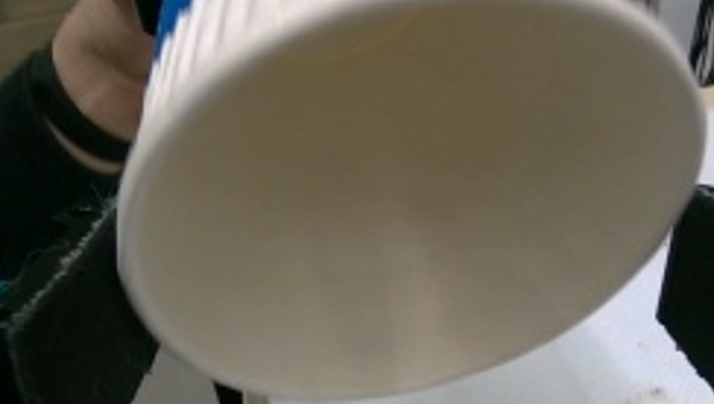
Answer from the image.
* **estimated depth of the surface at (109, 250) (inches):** 3.3
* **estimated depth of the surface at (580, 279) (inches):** 4.3
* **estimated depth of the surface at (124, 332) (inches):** 3.5
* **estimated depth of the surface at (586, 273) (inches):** 4.2
